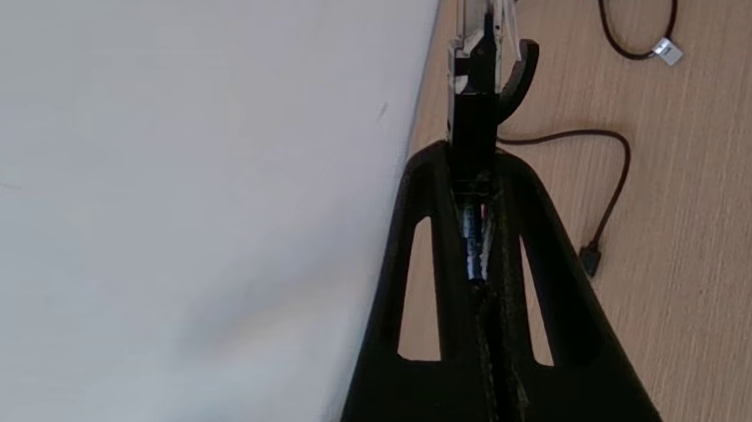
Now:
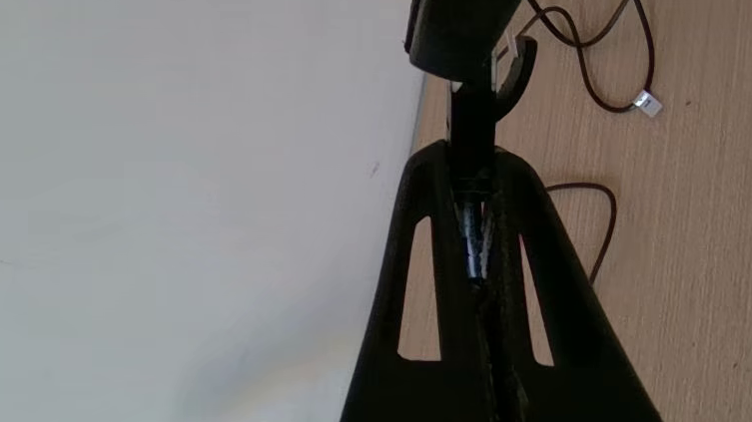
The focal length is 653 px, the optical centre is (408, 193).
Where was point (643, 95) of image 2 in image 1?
[663, 42]
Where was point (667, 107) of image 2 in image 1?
[687, 55]
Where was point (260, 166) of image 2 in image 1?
[269, 100]
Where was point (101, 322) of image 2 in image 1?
[108, 251]
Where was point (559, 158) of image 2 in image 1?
[573, 105]
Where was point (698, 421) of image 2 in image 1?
[701, 366]
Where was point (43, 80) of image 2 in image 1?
out of view
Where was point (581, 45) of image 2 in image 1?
out of view
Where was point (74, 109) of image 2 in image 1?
[82, 31]
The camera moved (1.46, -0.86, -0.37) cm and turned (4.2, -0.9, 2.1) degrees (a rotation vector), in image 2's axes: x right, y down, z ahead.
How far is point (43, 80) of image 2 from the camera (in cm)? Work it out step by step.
Match in image 1: out of view, so can't triangulate
Estimated depth ≈ 38.5 cm
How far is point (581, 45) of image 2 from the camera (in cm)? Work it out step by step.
Match in image 1: out of view, so can't triangulate
Estimated depth ≈ 47.9 cm
